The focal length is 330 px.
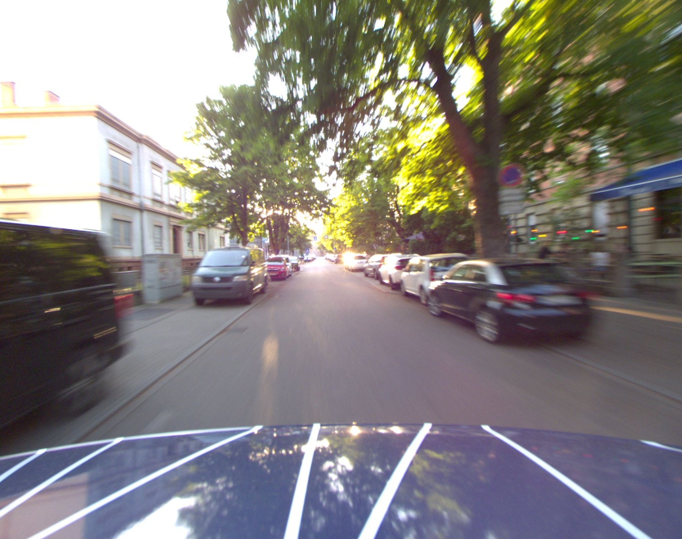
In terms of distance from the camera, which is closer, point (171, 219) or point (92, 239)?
point (92, 239)

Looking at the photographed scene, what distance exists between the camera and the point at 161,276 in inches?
429

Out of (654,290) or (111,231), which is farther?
(111,231)

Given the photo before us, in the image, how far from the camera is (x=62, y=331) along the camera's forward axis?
115 inches

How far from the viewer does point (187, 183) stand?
50.0 ft

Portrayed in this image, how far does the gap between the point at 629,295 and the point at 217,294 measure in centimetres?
1146

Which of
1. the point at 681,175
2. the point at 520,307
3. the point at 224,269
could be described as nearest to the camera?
the point at 520,307

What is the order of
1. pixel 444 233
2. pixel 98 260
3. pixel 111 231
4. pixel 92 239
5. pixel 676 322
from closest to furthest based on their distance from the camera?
pixel 98 260, pixel 676 322, pixel 92 239, pixel 111 231, pixel 444 233

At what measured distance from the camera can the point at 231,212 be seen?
16.4 meters

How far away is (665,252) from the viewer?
604 inches

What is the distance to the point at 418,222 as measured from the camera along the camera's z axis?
24.1 metres

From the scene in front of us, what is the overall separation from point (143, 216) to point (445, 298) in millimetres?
21207

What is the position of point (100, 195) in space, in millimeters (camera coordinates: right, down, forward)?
(-13296, -4054, 16976)

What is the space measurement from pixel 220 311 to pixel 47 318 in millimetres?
7517

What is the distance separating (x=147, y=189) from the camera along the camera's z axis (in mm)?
21306

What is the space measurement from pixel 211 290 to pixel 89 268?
6.54m

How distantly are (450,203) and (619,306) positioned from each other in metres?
9.20

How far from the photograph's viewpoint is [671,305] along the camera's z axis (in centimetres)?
861

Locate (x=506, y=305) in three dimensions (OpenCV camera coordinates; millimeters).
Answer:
(2587, 569, 5449)

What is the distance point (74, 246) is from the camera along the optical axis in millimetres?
3328

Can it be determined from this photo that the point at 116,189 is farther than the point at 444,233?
No

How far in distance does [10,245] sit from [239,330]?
5.31 metres

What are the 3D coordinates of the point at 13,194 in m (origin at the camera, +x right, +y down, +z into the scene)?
(-17.92, -4.05, 16.47)
